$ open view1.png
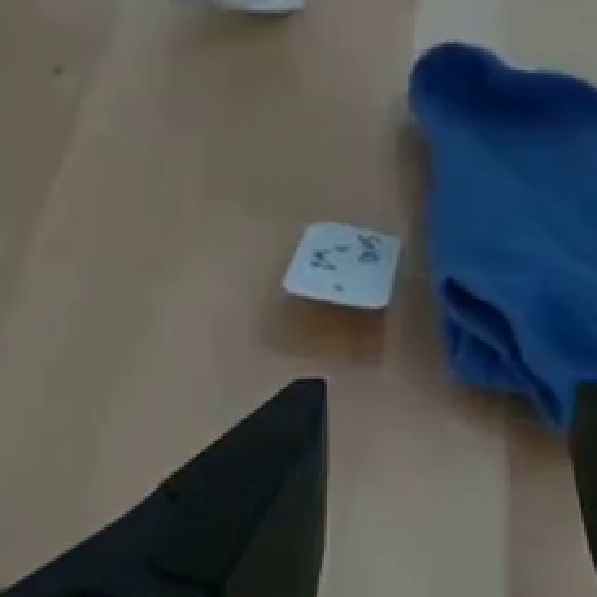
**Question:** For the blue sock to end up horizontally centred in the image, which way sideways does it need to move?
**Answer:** left

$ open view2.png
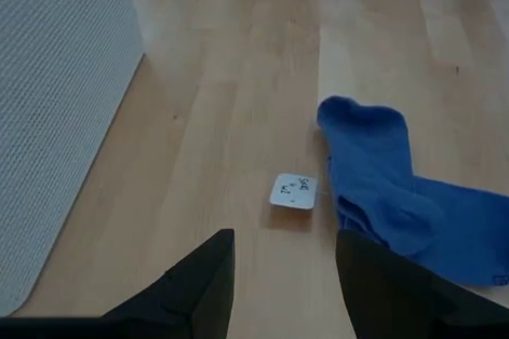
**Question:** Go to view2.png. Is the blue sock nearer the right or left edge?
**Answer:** right

